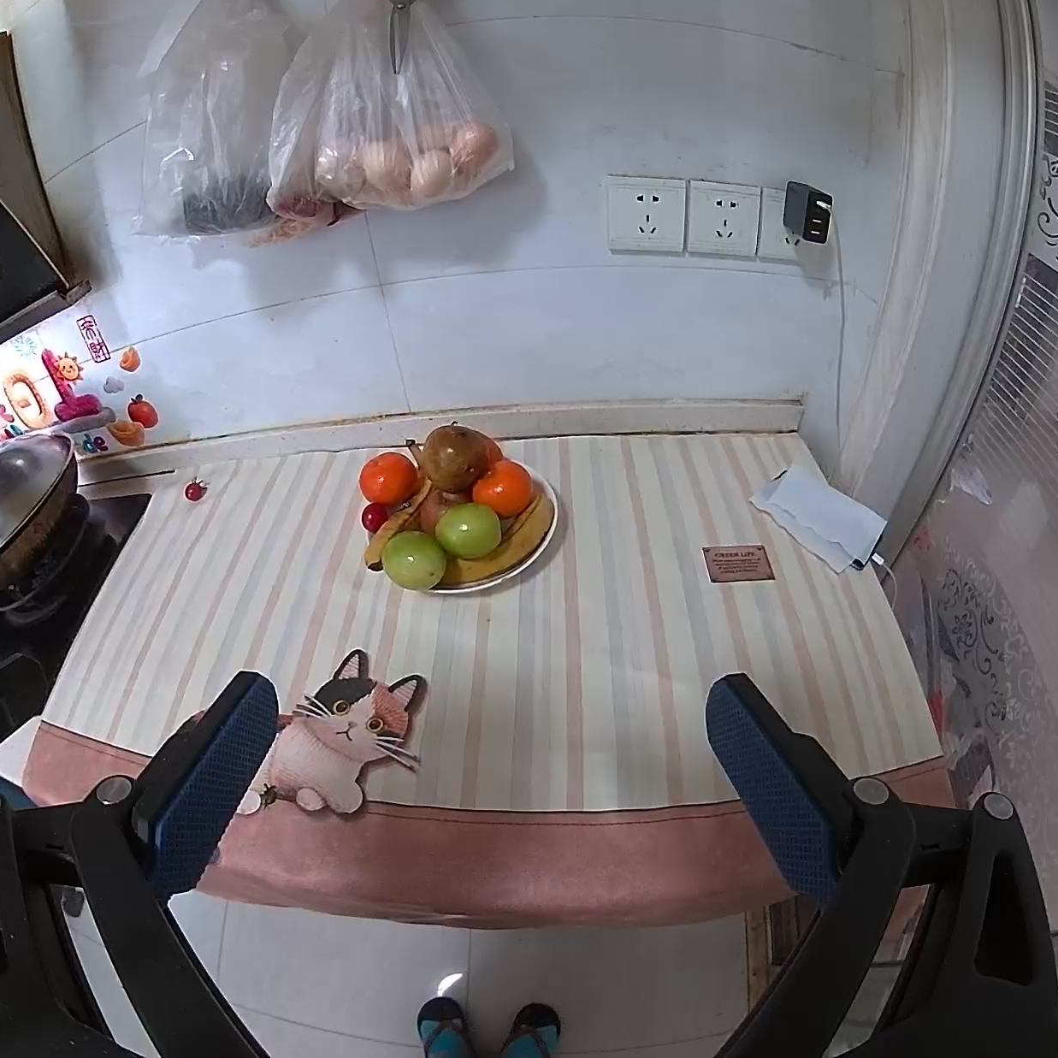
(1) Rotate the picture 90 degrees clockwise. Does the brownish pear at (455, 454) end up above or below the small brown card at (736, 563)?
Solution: Above
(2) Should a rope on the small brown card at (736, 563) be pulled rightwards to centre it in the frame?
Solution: No
